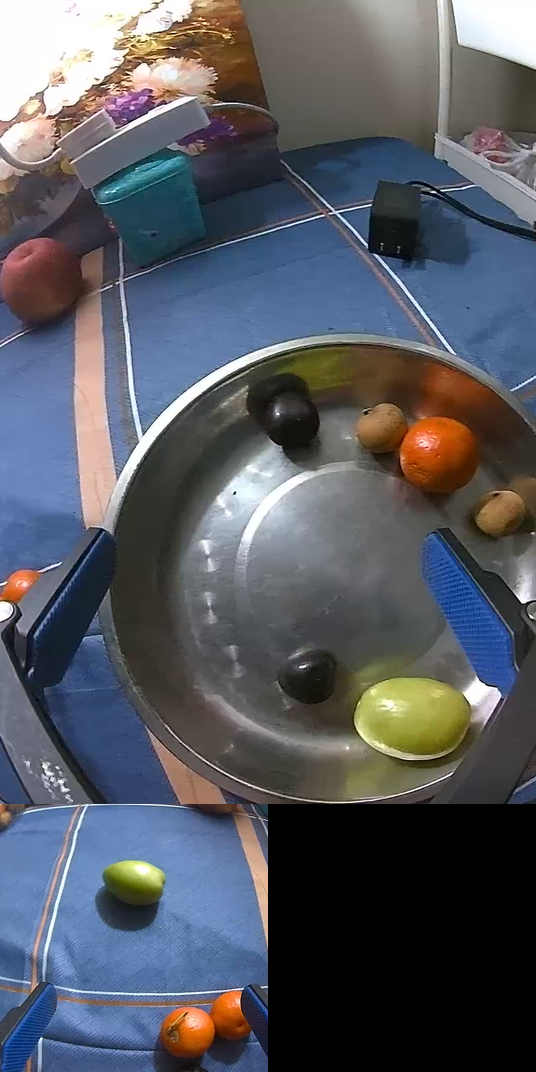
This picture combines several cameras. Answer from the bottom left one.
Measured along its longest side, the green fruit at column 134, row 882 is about 51 mm.
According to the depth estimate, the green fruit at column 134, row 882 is 167 mm from the camera.
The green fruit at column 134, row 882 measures 36 mm across.
